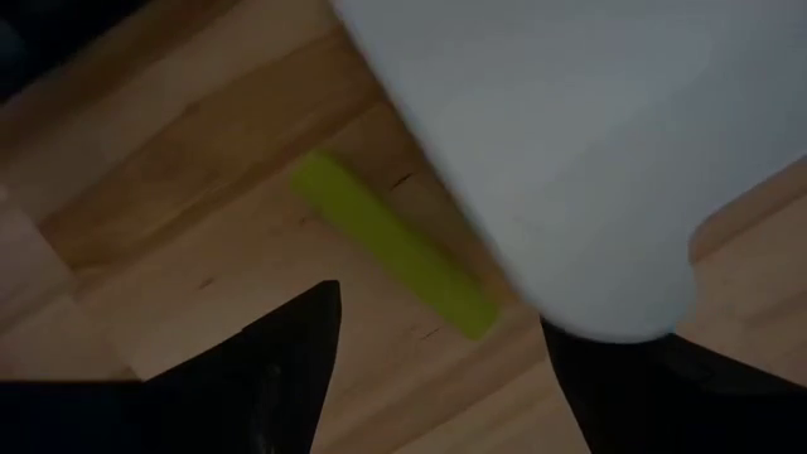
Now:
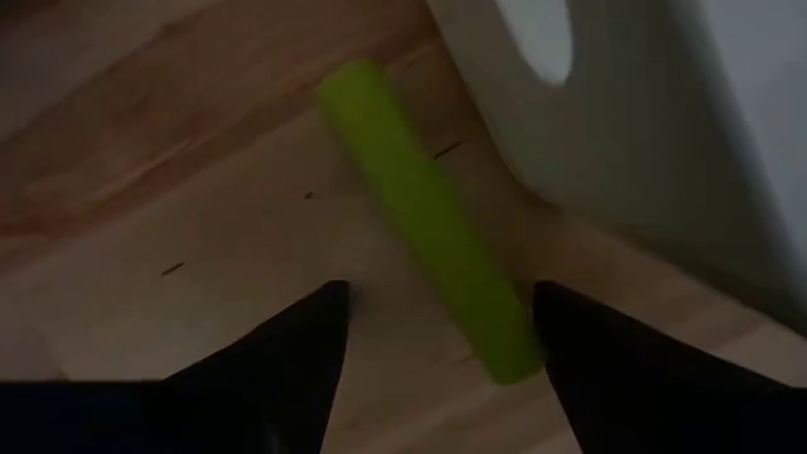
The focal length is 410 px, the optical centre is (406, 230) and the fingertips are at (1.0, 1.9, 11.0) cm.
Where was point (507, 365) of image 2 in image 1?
[474, 326]
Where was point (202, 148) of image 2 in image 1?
[219, 193]
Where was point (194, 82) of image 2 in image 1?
[209, 147]
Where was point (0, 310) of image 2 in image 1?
[81, 321]
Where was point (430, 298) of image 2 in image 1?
[400, 289]
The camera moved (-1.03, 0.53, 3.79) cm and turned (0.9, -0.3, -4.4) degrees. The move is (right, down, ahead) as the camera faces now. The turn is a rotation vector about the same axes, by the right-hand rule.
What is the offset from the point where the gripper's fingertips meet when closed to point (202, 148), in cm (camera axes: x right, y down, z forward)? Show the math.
Same point in image 1: (219, 193)
Lens distortion: small
Without the rotation = (219, 193) rotated by (-0.9, 0.3, 4.4) degrees = (225, 185)
Parallax in y = 185 − 148 = 37 px
Pixels from centre = 185 − 230 = -45 px
Depth = (focal length × move down − pixels from centre × move ahead) ÷ parallax = (410 × 0.53 − (-45) × 3.79) ÷ 37 = (217.3 − (-170.55)) ÷ 37 = 387.85 ÷ 37 = 10.5 cm
Right of the camera = (x − centre x) × depth ÷ focal length = (202 − 406) × 10.5 ÷ 410 = -5.2 cm
Down from the camera = (y − centre y) × depth ÷ focal length = (148 − 230) × 10.5 ÷ 410 = -2.1 cm
Offset = (right, down, depth) − fingertips = (-5.2, -2.1, 10.5) − (1.0, 1.9, 11.0) = (-6.2, -4.0, -0.5) cm
Between the fingers? no
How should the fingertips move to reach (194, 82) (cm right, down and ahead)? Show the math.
Same point in image 1: (209, 147)
Lens distortion: small
Without the rotation = (209, 147) rotated by (-0.9, 0.3, 4.4) degrees = (219, 139)
Parallax in y = 139 − 82 = 57 px
Pixels from centre = 139 − 230 = -91 px
Depth = (focal length × move down − pixels from centre × move ahead) ÷ parallax = (410 × 0.53 − (-91) × 3.79) ÷ 57 = (217.3 − (-344.89)) ÷ 57 = 562.19 ÷ 57 = 9.9 cm
Right of the camera = (x − centre x) × depth ÷ focal length = (194 − 406) × 9.9 ÷ 410 = -5.1 cm
Down from the camera = (y − centre y) × depth ÷ focal length = (82 − 230) × 9.9 ÷ 410 = -3.6 cm
Offset = (right, down, depth) − fingertips = (-5.1, -3.6, 9.9) − (1.0, 1.9, 11.0) = (-6.1, -5.5, -1.1) cm
Between the fingers? no
